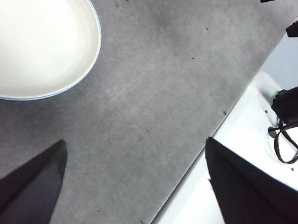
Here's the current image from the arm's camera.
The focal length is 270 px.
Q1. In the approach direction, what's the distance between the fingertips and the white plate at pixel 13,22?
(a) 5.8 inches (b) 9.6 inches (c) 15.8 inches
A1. b

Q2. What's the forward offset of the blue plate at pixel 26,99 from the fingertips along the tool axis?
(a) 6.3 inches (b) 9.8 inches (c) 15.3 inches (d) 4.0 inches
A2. a

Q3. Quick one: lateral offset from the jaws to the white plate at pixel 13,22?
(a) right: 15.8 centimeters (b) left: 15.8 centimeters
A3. b

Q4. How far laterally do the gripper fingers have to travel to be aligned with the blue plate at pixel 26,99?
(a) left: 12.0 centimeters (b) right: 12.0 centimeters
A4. a

